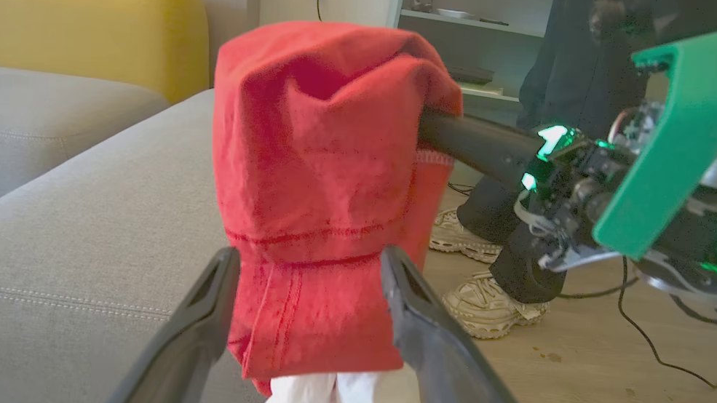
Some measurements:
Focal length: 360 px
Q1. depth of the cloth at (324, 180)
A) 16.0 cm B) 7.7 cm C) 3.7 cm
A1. A

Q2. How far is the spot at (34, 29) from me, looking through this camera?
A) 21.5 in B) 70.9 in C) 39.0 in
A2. C

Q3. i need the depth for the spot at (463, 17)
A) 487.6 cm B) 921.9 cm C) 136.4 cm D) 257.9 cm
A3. C

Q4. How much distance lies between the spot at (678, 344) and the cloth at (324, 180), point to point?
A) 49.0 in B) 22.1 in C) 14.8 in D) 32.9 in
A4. A

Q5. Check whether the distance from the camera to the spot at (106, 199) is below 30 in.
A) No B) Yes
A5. B

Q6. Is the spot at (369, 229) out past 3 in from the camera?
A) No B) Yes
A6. B

